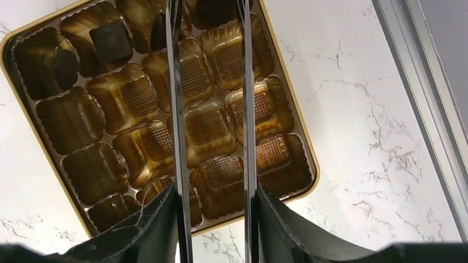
* **the gold tray near (119, 97) forward separation from fingertips along the gripper's axis (centimetres):** 9.5
* **the gold tray near (119, 97) lateral displacement from the jaws (centimetres):** 7.3 to the left
